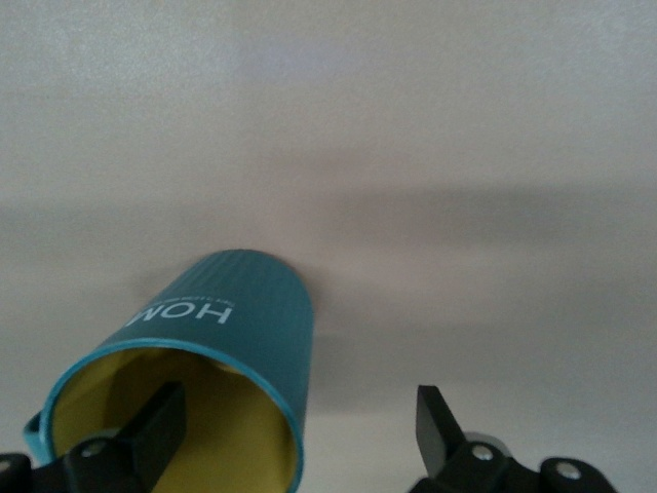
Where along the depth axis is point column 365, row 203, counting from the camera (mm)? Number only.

197

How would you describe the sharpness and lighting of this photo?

Slightly soft and dim

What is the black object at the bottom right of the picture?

A gripper finger

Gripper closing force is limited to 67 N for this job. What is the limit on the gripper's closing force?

67 N

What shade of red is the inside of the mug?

The inside of the mug is yellow, not red.

